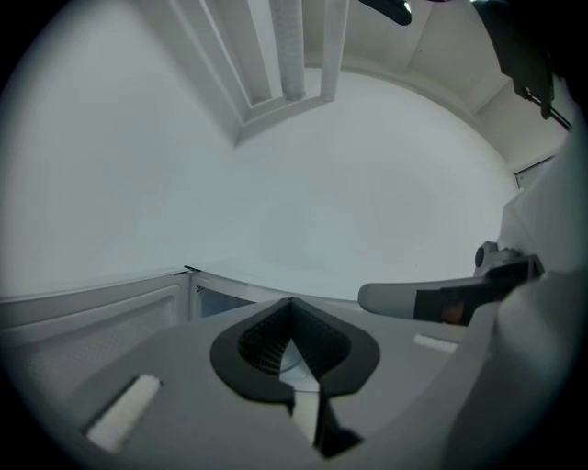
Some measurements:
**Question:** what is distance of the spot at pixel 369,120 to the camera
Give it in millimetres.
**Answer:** 627 millimetres

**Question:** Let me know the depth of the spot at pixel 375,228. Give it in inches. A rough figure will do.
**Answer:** 22 inches

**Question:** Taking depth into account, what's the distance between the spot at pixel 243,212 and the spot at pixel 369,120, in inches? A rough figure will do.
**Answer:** 35 inches

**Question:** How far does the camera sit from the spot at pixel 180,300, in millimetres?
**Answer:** 192 millimetres

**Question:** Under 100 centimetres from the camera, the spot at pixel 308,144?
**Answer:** Yes

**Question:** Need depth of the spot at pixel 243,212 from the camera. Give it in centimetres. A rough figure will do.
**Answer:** 63 centimetres

